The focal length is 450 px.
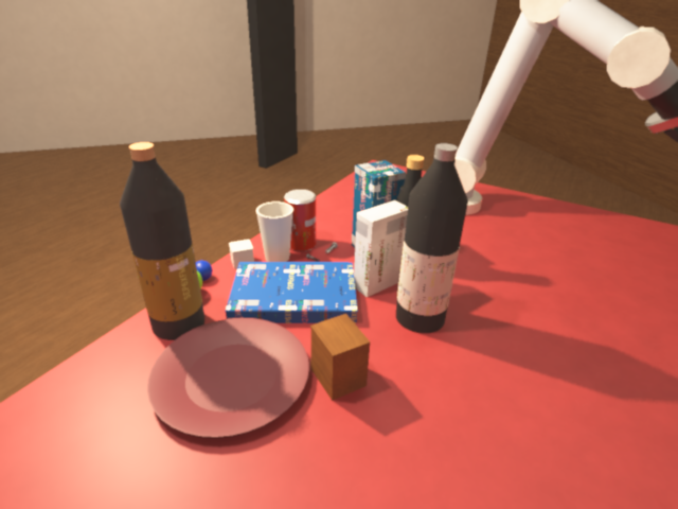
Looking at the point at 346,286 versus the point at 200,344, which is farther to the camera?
the point at 346,286

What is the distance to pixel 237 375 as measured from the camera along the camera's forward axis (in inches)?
26.16

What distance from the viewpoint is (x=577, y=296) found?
86.3 centimetres

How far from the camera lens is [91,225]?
250.1cm

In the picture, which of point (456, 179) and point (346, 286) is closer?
point (456, 179)

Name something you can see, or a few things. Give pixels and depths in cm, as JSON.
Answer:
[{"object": "block", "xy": [339, 355], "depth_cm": 59.5}, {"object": "bottle", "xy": [161, 246], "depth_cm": 64.1}, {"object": "book", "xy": [292, 292], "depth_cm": 80.4}]

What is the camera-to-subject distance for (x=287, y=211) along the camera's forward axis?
3.016 ft

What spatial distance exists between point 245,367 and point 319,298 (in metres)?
0.18

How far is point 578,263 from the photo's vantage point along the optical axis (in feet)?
3.17

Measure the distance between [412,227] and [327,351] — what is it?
0.23 meters

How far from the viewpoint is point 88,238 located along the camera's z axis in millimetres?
2381

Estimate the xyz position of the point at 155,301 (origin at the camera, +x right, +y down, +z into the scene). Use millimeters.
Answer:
(-285, 73, 690)

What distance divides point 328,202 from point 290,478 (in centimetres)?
78.0

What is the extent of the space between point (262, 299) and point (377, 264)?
0.713ft

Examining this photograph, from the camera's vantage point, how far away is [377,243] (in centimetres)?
79.1

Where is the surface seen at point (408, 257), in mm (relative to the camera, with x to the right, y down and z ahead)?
(110, 4, 706)

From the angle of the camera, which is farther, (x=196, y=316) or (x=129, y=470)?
(x=196, y=316)

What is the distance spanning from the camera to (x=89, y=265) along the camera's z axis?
85.00 inches
